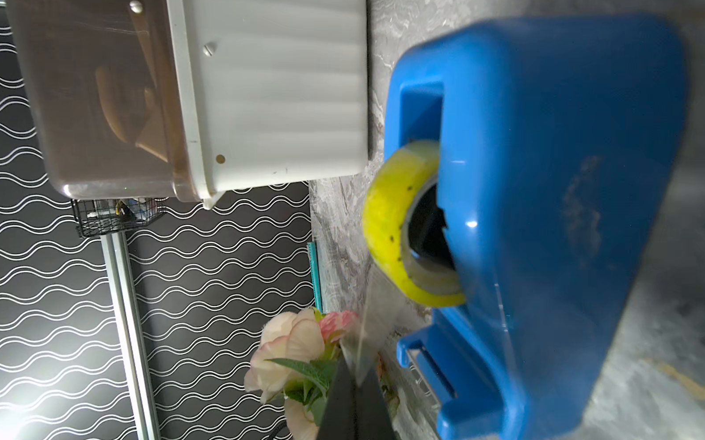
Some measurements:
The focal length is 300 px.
Question: If you stretched a string from the point at [215, 137] straight to the point at [98, 266], how long would it be in cm? Reply in plain English.
Answer: It comes to 61.0 cm.

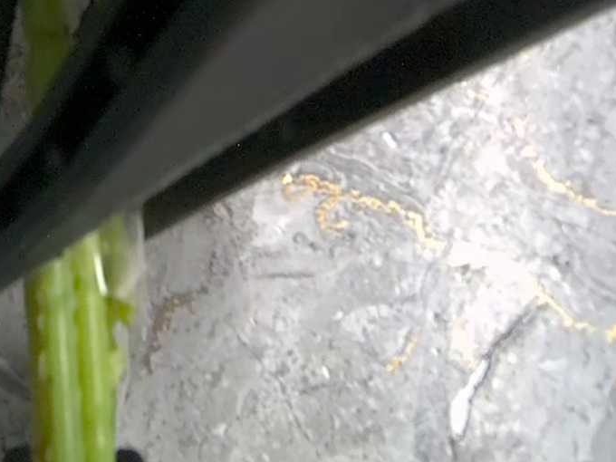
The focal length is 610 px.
Question: If you stretched a string from the point at [508, 118] straight to the point at [425, 407], how long would it be in cm? Reply in plain English.
Answer: It comes to 5.6 cm.

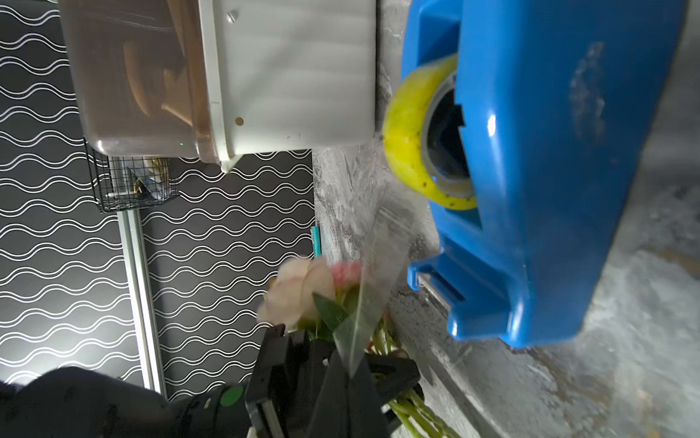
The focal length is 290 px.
Question: If you stretched a string from the point at [332, 89] straight to the point at [402, 340], how long would it be in cm? Reply in plain English.
Answer: It comes to 20.3 cm.

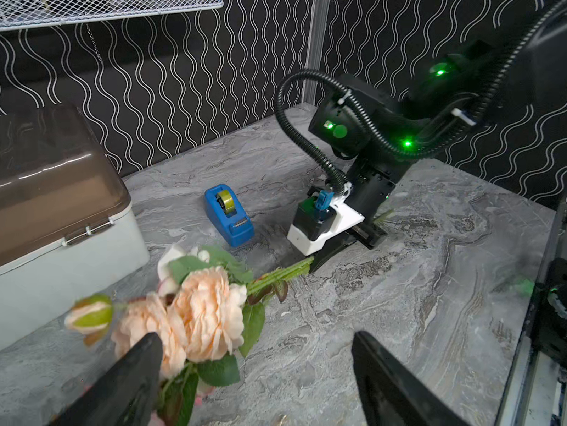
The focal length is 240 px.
Question: If you stretched a string from the point at [148, 74] straight to the point at [451, 246], how long would it be in cm? Reply in plain English.
Answer: It comes to 68.4 cm.

